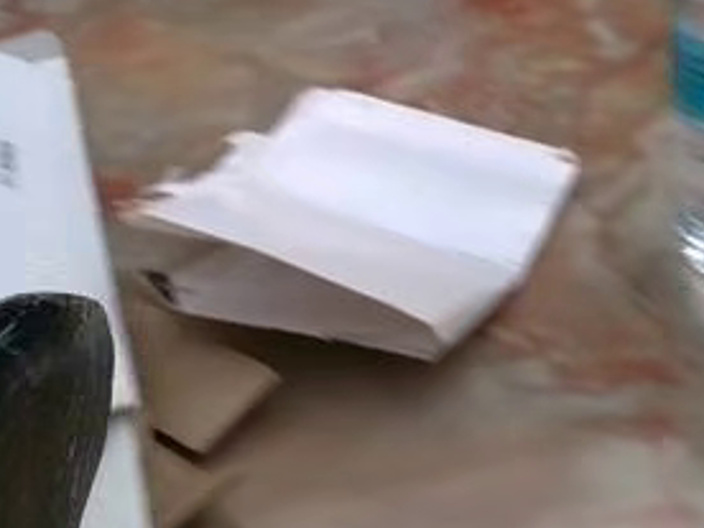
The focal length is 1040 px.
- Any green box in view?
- No
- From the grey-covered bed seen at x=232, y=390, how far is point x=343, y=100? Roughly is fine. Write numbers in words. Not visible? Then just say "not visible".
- not visible
